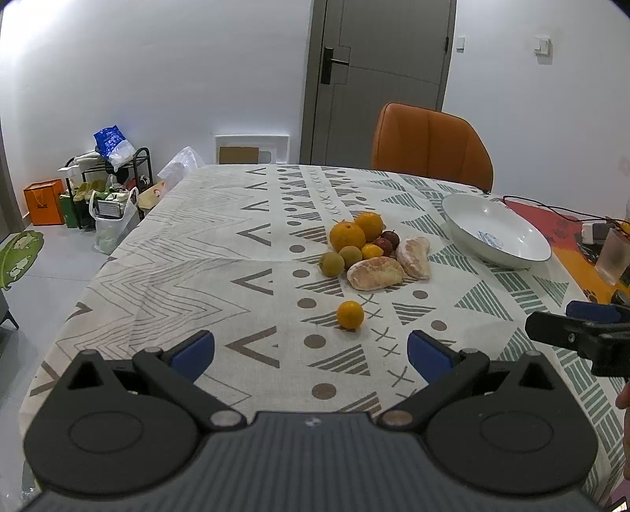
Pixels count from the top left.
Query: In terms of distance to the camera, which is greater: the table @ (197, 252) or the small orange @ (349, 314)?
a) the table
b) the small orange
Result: a) the table
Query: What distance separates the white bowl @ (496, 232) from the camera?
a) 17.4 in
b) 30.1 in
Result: a) 17.4 in
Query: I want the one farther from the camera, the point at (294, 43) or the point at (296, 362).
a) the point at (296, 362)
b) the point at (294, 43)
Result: b) the point at (294, 43)
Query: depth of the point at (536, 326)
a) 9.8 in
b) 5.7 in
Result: b) 5.7 in
